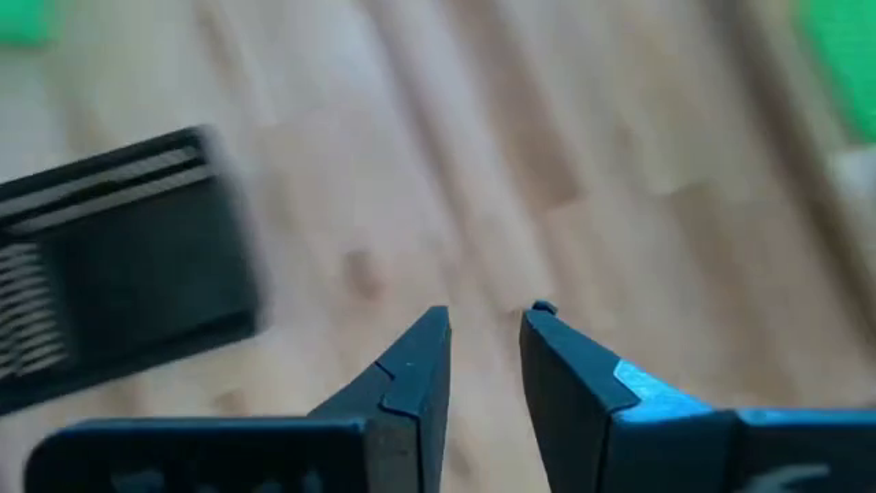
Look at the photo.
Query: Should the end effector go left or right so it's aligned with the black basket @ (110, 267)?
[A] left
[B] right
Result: [A]
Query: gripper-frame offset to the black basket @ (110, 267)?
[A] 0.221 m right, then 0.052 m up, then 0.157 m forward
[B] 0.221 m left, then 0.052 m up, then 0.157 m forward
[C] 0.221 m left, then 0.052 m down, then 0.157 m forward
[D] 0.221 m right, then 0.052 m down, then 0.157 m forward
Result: [C]
